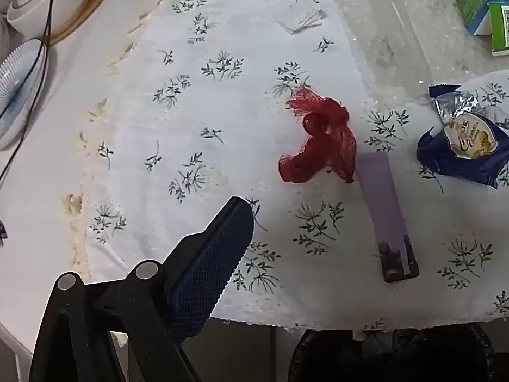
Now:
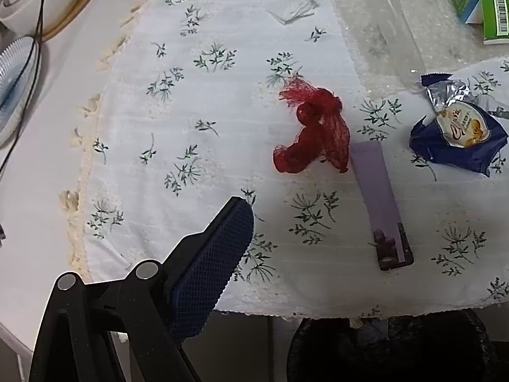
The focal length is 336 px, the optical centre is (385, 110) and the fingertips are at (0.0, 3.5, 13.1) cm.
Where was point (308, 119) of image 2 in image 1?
[314, 128]
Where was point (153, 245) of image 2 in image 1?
[154, 251]
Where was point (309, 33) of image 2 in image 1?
[317, 43]
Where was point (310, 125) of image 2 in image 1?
[317, 135]
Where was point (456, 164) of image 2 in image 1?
[463, 175]
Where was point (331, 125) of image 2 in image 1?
[338, 135]
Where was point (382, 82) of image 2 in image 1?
[389, 94]
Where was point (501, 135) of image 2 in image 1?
out of view
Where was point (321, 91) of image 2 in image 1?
[328, 101]
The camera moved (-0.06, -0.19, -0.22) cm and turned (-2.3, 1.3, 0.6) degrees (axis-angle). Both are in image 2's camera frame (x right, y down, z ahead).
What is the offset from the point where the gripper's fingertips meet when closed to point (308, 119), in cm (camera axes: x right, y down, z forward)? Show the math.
Same point in image 1: (314, 128)
Lens distortion: small
Corrected for the turn = (314, 128) rotated by (2.3, -1.3, -0.6) degrees = (306, 115)
Disparity in y = 115 - 119 = -4 px, too small to triangulate
Depth ≈ 26.0 cm
Right of the camera = (x - centre x) × depth / focal length = (308 - 385) × 26.0 / 336 = -6.0 cm
Down from the camera = (y - centre y) × depth / focal length = (119 - 110) × 26.0 / 336 = 0.7 cm
From the fingertips = (right, down, depth) - fingertips = (-6.0, 0.7, 26.0) - (0.0, 3.5, 13.1) = (-6.0, -2.8, 12.9) cm
Between the fingers? no
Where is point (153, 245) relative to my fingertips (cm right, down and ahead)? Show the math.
Same point in image 1: (154, 251)
Lens distortion: too large to triangulate
Depth ≈ 20.9 cm
Right of the camera ≈ -19.0 cm
Down from the camera ≈ 11.0 cm
From the fingertips = (right, down, depth) - fingertips = (-19.0, 11.0, 20.9) - (0.0, 3.5, 13.1) = (-19.0, 7.5, 7.8) cm
Between the fingers? no
